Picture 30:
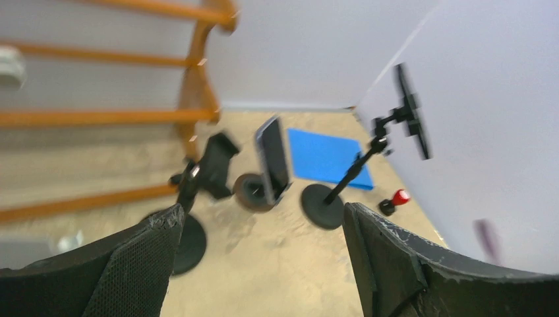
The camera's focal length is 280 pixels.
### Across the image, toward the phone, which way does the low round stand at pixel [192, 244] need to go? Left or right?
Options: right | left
right

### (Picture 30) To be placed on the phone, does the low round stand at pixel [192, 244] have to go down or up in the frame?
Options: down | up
up

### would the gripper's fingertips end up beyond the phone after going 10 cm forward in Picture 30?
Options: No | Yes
No

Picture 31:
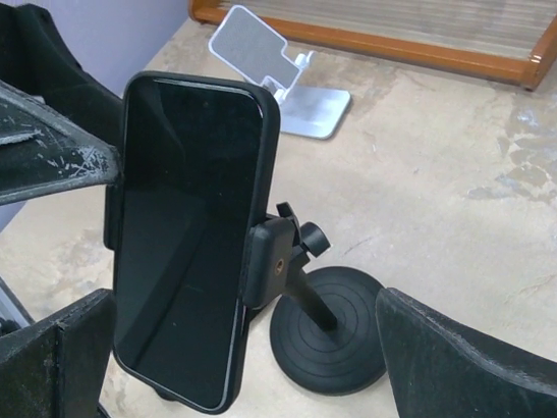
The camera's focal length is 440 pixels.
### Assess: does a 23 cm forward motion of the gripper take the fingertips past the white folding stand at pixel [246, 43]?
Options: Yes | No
No

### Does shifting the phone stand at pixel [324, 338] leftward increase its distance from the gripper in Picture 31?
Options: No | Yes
No

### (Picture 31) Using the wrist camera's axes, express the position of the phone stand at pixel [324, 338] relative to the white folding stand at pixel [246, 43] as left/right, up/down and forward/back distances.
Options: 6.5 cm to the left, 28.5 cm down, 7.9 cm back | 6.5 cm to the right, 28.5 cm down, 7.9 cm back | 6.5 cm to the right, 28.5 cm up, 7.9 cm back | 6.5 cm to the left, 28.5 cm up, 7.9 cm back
6.5 cm to the right, 28.5 cm down, 7.9 cm back

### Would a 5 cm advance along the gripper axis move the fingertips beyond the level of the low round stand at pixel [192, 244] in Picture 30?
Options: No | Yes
No

